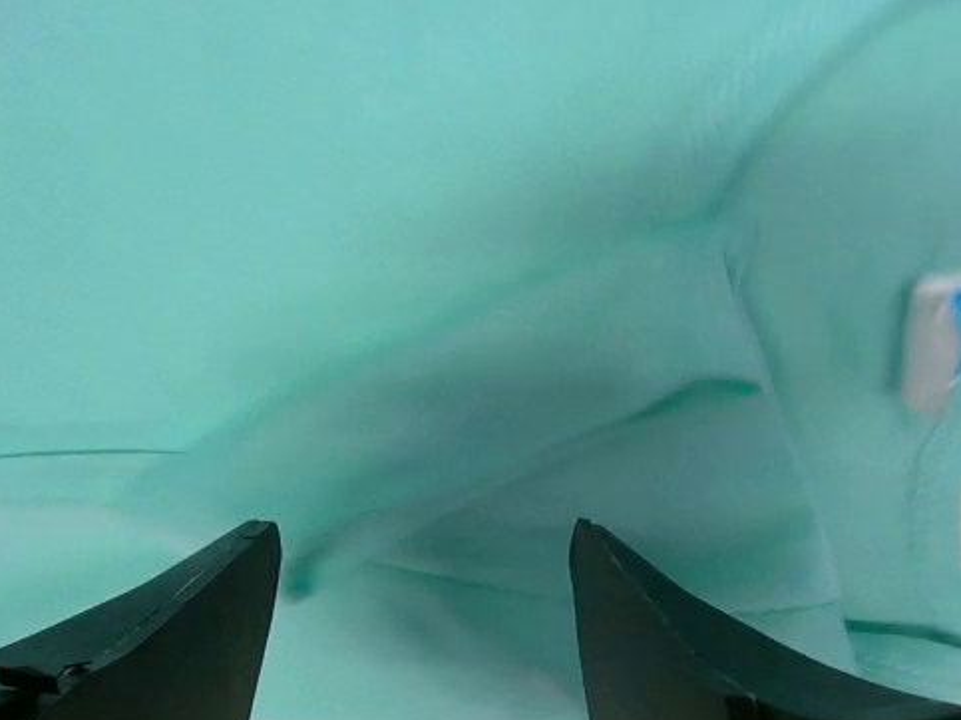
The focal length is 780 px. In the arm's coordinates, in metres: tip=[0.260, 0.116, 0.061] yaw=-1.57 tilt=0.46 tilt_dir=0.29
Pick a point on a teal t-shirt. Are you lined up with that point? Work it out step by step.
Teal t-shirt: at (422, 265)
Where the gripper would land: (464, 425)
Gap right in the picture ≈ -0.010 m
Gap up in the picture ≈ 0.041 m
Picture right, in the arm's axes = (cos(yaw), sin(yaw)) = (cos(-1.57), sin(-1.57)) = (0.001, -1.000)
Picture up, in the arm's axes = (-sin(yaw), cos(yaw)) = (1.000, 0.001)
Move = gap right × picture right + gap up × picture up = -0.010 × (0.001, -1.000) + 0.041 × (1.000, 0.001) = (0.041, 0.010) m
New position = tip + move = (0.260, 0.116) + (0.041, 0.010) = (0.301, 0.126) m
Distance to move = √(0.041² + 0.010²) = 0.042 m
Lined up (within 0.02 m)? 0.042 ≥ 0.02, so no
